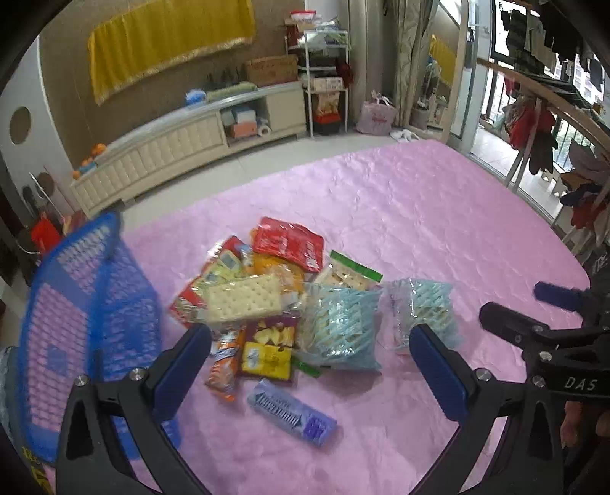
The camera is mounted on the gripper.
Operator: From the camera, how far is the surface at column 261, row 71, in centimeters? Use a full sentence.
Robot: The surface at column 261, row 71 sits 109.0 cm from the camera.
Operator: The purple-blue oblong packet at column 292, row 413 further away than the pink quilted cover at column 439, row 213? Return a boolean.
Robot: false
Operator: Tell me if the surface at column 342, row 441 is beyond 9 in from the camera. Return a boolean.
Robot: false
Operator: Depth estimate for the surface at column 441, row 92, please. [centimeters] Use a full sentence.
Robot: The range from the camera to the surface at column 441, row 92 is 183.4 cm.
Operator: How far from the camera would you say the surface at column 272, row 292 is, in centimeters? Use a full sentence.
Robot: In this image, the depth of the surface at column 272, row 292 is roughly 21.4 cm.
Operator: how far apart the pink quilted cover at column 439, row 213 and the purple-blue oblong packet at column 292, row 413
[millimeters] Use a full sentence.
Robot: The segment joining the pink quilted cover at column 439, row 213 and the purple-blue oblong packet at column 292, row 413 has a length of 336 mm.
